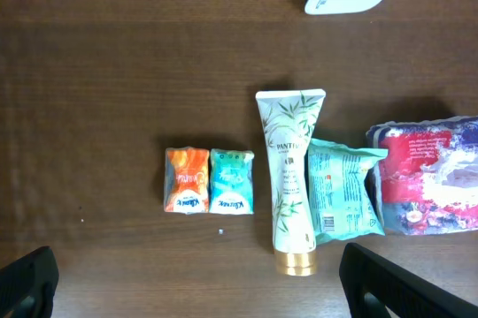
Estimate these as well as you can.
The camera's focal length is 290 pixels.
**I'm curious how wide the orange packet is. (in metres) Answer in JSON.**
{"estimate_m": 0.050}

**How far is the Pantene tube located at [289, 107] to the orange packet located at [187, 200]? (in metres) Answer in JSON.**
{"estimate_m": 0.156}

**Please, the length of the orange packet? (in metres) Answer in JSON.**
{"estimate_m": 0.075}

**I'd like the distance from the camera to the Pantene tube. (in metres) Answer in JSON.**
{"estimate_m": 0.322}

**How far away from the viewer does the teal pouch located at [344, 217] sit? (in metres) Answer in JSON.**
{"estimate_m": 0.332}

